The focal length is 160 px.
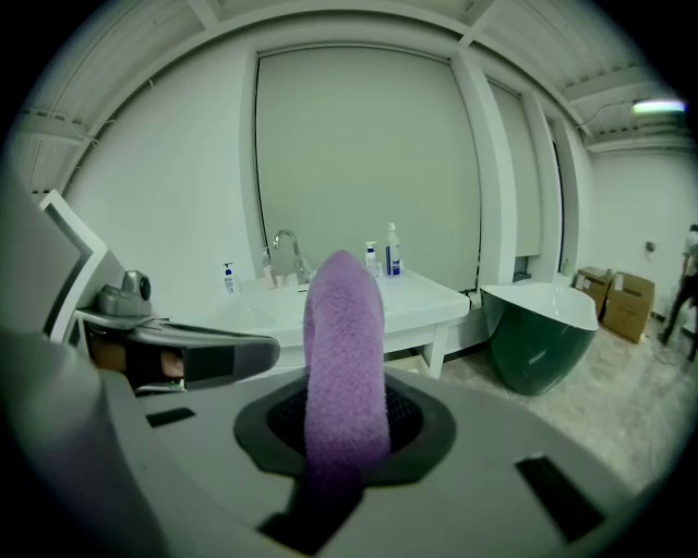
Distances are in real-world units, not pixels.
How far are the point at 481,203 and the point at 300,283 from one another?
139.4cm

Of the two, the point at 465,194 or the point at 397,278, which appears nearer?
the point at 397,278

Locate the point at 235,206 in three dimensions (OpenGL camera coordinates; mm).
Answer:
(-580, 374, -679)

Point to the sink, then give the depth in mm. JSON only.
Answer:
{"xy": [425, 294], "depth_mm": 460}

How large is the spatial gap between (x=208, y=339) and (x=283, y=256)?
93.8cm

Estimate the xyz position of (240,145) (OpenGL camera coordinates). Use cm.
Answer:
(-57.4, 70.5, -61.0)

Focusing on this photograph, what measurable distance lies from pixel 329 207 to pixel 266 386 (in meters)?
0.975

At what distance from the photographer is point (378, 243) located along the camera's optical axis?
1.008 m

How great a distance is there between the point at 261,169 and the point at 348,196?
0.553 meters

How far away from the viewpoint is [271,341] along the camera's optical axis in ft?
0.397

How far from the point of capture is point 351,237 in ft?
3.198

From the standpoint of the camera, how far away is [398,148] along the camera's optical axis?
84.6 cm

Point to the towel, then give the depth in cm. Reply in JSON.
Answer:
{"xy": [346, 349], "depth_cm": 7.4}

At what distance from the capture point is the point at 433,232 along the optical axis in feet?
3.391

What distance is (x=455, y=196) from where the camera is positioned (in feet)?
3.195

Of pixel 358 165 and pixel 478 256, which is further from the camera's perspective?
pixel 478 256

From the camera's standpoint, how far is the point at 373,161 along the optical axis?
859 mm

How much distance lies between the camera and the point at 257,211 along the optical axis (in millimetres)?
839

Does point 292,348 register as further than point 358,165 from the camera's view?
No
